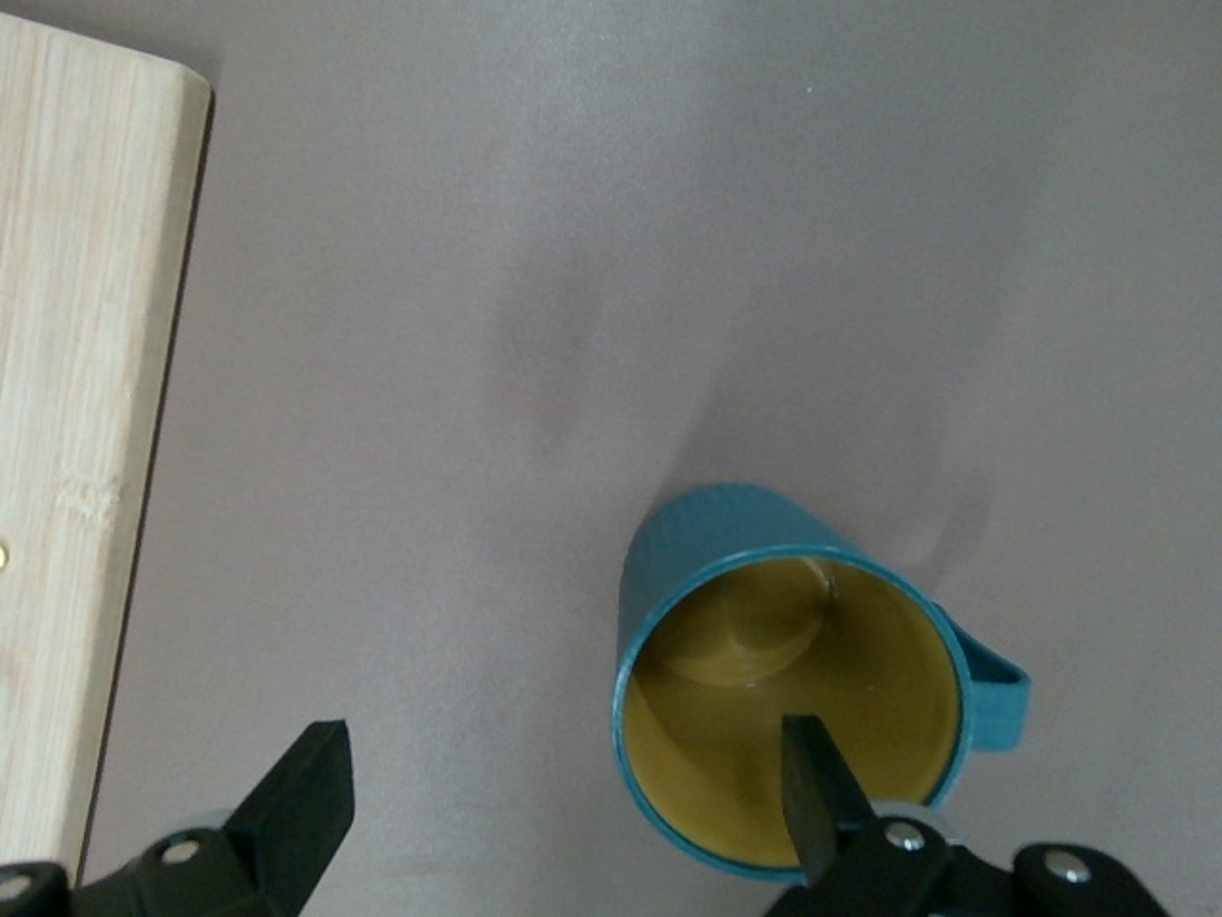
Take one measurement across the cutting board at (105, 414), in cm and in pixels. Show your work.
Physical size ≈ 23.1 cm
Edges: (105, 44), (105, 732)
Size in pixels = 732 − 44 = 688 px
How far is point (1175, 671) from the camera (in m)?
0.264
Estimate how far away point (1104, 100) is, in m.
0.235
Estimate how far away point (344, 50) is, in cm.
23.5
